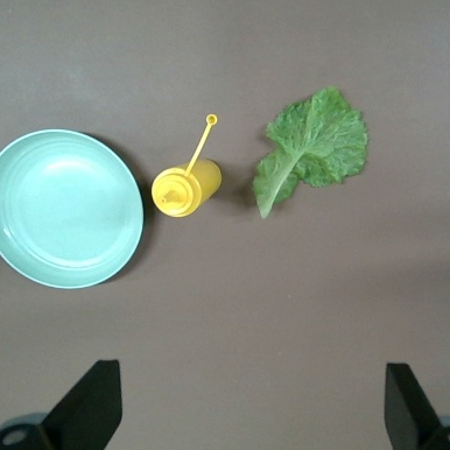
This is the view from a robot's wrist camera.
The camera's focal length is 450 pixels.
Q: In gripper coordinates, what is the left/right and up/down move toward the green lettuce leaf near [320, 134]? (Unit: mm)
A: In the gripper's own frame, pointing the fingers straight at the green lettuce leaf near [320, 134] calls for a shift of 54 millimeters to the right and 105 millimeters up.
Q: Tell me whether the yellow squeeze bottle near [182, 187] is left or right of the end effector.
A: That's left.
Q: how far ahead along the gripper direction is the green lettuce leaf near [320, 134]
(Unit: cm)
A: 39.1 centimeters more.
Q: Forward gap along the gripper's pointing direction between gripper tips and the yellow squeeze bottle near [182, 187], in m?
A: Roughly 0.263 meters ahead of the tips.
